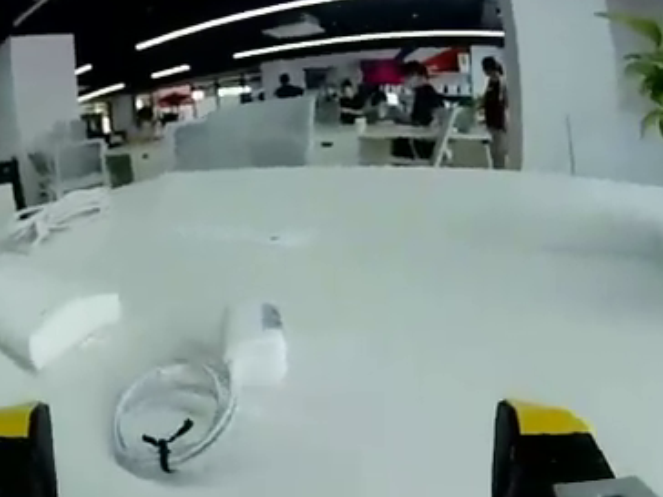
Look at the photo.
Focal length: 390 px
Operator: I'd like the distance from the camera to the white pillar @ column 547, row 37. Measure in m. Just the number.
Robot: 2.11
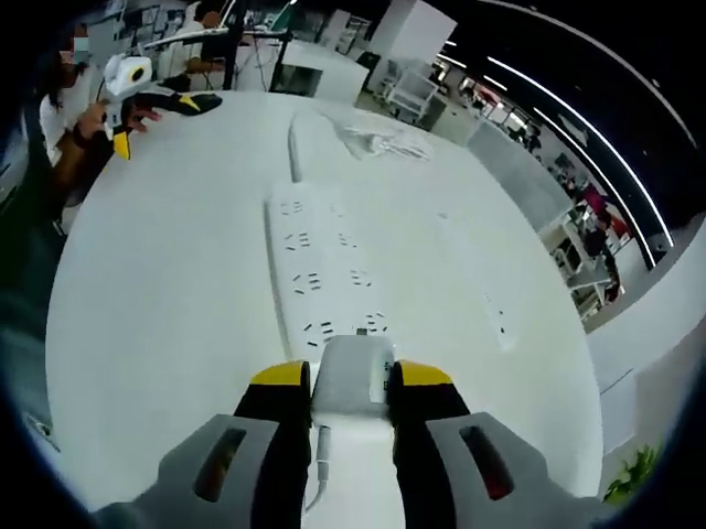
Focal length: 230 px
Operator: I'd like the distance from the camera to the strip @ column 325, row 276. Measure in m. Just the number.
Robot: 0.20
